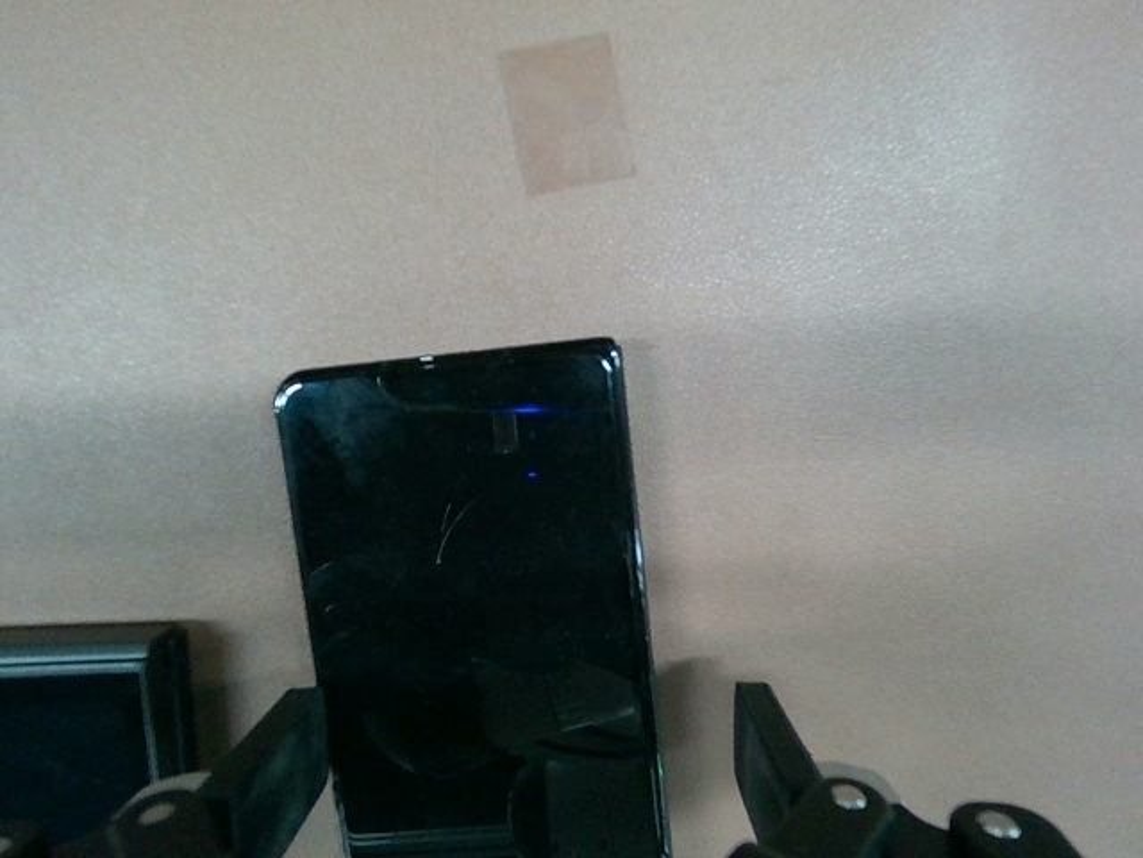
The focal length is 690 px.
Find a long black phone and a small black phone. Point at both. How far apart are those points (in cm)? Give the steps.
Long black phone: pixel (467, 590), depth ≈ 14.1 cm
Small black phone: pixel (79, 724), depth ≈ 14.0 cm
Gap in the image plane ≈ 8.4 cm
Depth gap = 14.1 - 14.0 = 0.1 cm
Total distance = √(gap in the image plane² + depth gap²) = √(8.4² + 0.1²) = 8.4 cm
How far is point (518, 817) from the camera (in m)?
0.146
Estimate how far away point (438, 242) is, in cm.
14.4
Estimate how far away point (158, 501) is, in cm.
14.8
